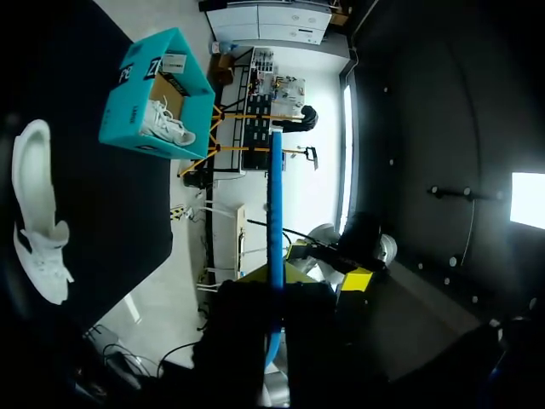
The surface at column 226, row 207 sits 10.3 ft from the camera.
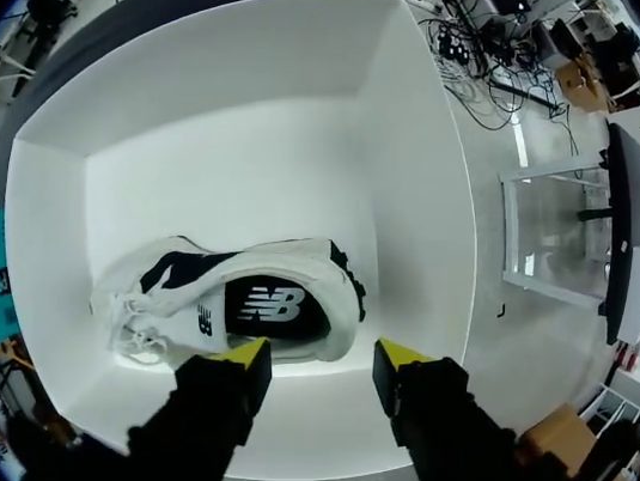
The sneaker at column 231, row 311 sits 0.7 ft from the camera.
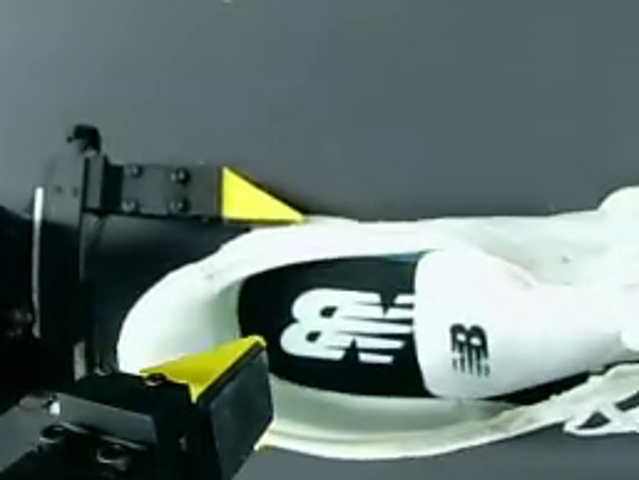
The surface at column 210, row 75 sits 0.9 ft from the camera.
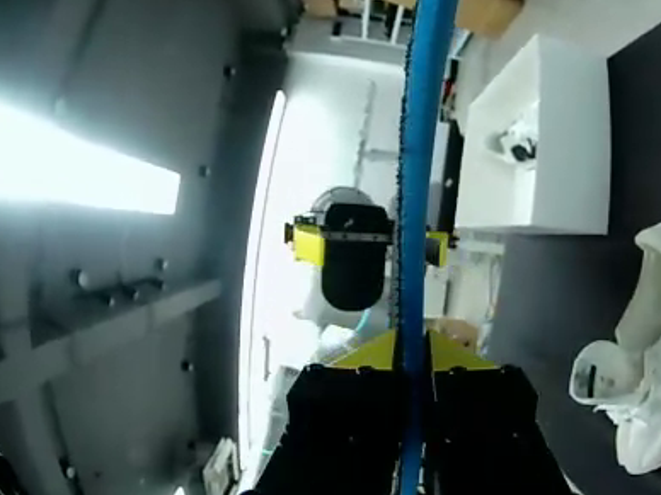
The shoe at column 655, row 347 sits 0.7 ft from the camera.
